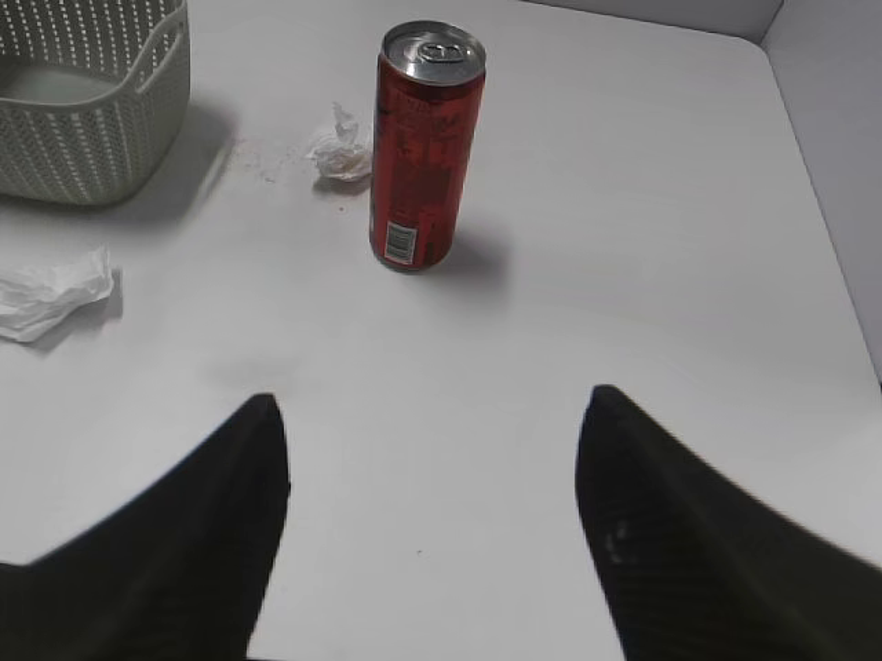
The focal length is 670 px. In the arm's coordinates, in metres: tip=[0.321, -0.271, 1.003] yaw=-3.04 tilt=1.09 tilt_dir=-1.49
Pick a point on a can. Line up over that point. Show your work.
Can: pixel (430, 65)
Where the gripper would land: below the picture
Gap right in the picture ≈ 0.005 m
Gap up in the picture ≈ 0.248 m
Picture right, in the arm's axes = (cos(yaw), sin(yaw)) = (cos(-3.04), sin(-3.04)) = (-0.995, -0.101)
Picture up, in the arm's axes = (-sin(yaw), cos(yaw)) = (0.101, -0.995)
Move = gap right * picture right + gap up * picture up = 0.005 * (-0.995, -0.101) + 0.248 * (0.101, -0.995) = (0.020, -0.247) m
Goal = tip + move = (0.321, -0.271) + (0.020, -0.247) = (0.341, -0.518) m
Length of the move = sqrt(0.020^2 + (-0.247)^2) = 0.248 m
Lined up before the move (within 0.02 m)? 0.248 >= 0.02, so no
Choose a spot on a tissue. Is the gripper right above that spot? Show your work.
Tissue: pixel (341, 157)
Where the gripper would land: below the picture
Gap right in the picture ≈ -0.052 m
Gap up in the picture ≈ 0.309 m
Picture right, in the arm's axes = (cos(yaw), sin(yaw)) = (cos(-3.04), sin(-3.04)) = (-0.995, -0.101)
Picture up, in the arm's axes = (-sin(yaw), cos(yaw)) = (0.101, -0.995)
Move = gap right * picture right + gap up * picture up = -0.052 * (-0.995, -0.101) + 0.309 * (0.101, -0.995) = (0.083, -0.302) m
Goal = tip + move = (0.321, -0.271) + (0.083, -0.302) = (0.404, -0.573) m
Length of the move = sqrt(0.083^2 + (-0.302)^2) = 0.313 m
Lined up (within 0.02 m)? 0.313 >= 0.02, so no
